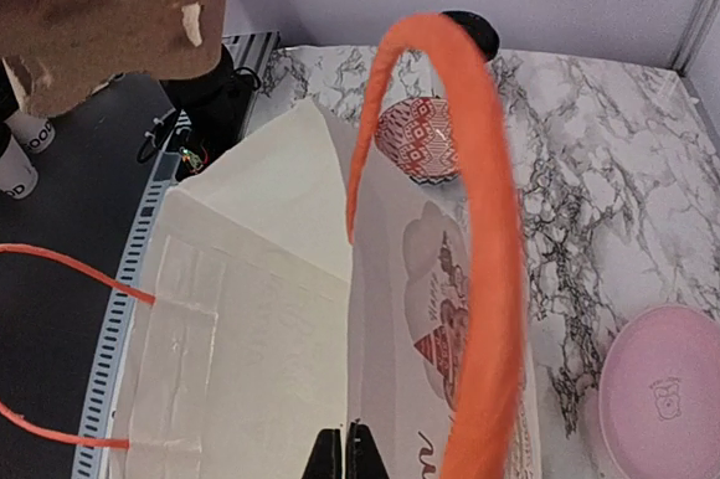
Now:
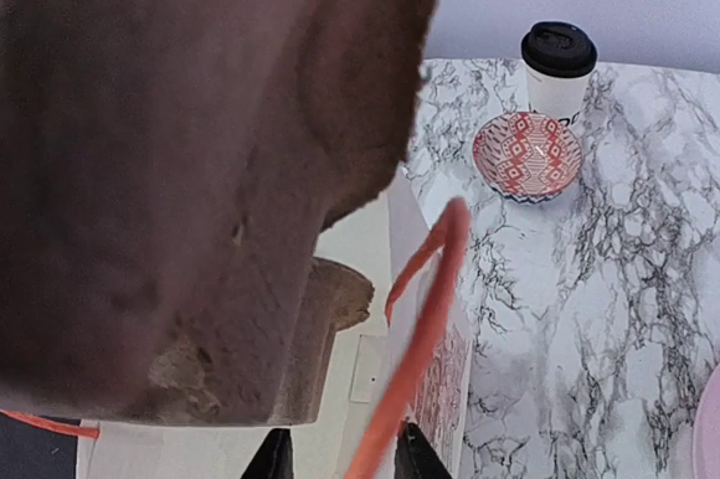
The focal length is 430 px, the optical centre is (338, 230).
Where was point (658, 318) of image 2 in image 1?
[559, 290]
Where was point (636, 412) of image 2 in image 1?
[542, 379]
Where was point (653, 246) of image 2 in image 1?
[553, 223]
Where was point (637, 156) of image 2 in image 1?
[538, 139]
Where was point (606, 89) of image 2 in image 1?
[510, 75]
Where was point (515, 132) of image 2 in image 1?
[417, 116]
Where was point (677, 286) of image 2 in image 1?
[577, 260]
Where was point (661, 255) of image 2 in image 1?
[560, 231]
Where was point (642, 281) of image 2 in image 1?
[542, 256]
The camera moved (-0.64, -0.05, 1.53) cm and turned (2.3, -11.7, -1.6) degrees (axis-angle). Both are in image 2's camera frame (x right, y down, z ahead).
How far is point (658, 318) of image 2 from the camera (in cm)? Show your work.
Match in image 1: (559, 290)
Lens distortion: too large to triangulate
Estimated depth ≈ 33.2 cm
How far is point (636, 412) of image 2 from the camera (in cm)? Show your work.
Match in image 1: (542, 379)
Lens distortion: too large to triangulate
Estimated depth ≈ 29.6 cm
